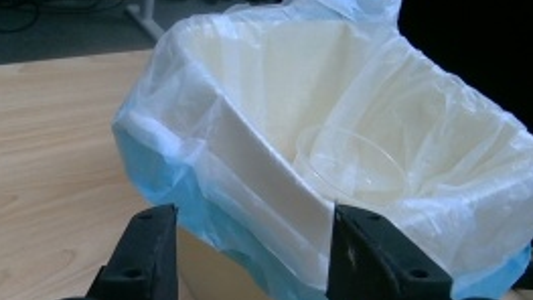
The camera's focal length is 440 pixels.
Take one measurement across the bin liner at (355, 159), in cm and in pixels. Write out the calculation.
Actual size ~ 22.9 cm
Edge pixels: (181, 22), (512, 283)
Apparent size = sqrt((512 - 181)**2 + (283 - 22)**2) = 422 px
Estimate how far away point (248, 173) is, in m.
0.184
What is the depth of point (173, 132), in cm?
19.7
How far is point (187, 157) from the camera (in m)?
0.189
